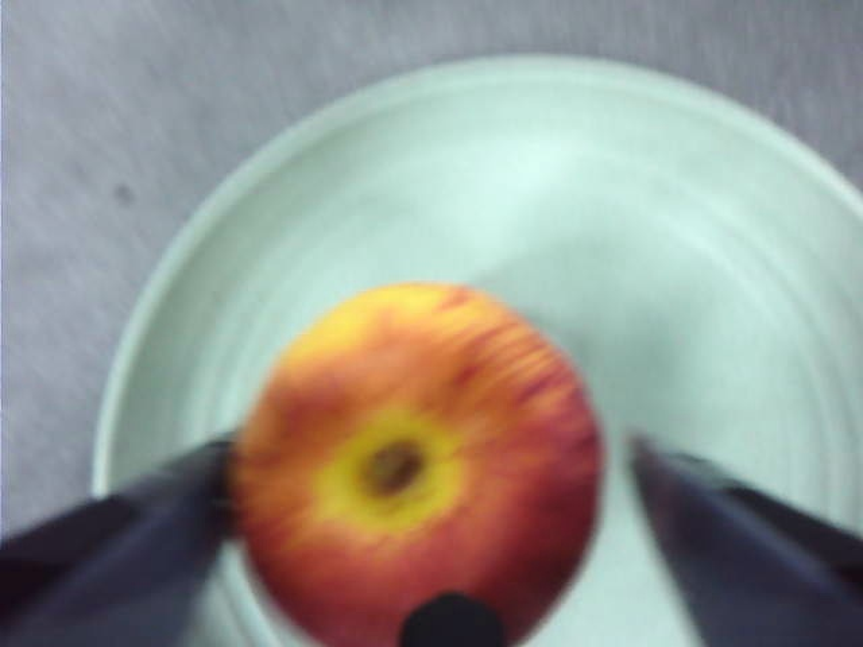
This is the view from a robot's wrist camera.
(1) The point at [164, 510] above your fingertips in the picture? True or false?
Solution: False.
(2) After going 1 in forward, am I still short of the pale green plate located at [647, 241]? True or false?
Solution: True
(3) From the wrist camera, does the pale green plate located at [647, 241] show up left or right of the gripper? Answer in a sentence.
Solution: To center on the pale green plate located at [647, 241], the arm must translate right.
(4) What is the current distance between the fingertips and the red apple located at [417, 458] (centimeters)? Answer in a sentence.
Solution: The gap from the gripper tips to the red apple located at [417, 458] is around 3.1 cm.
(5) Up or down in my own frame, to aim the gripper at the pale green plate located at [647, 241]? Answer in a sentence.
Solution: For pointing at the pale green plate located at [647, 241], the required vertical shift in the gripper's frame is up.
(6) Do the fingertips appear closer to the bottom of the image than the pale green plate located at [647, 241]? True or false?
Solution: True.
